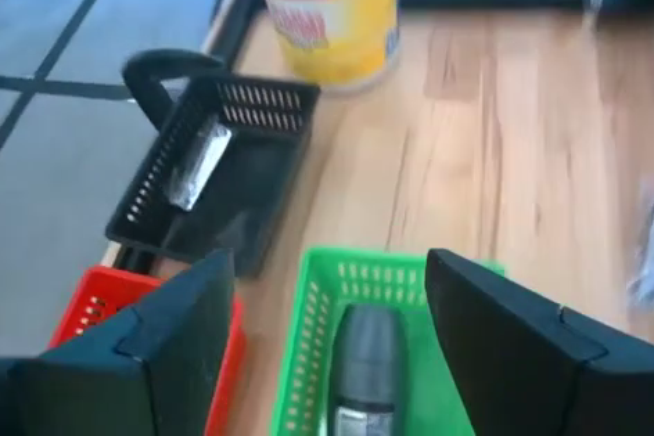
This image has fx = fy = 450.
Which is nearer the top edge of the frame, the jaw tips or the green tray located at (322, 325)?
the jaw tips

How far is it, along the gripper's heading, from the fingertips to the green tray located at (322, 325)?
about 141 mm

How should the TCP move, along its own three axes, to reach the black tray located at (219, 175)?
left: 75 mm, then down: 60 mm, then forward: 260 mm

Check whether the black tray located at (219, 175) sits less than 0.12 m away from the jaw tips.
no

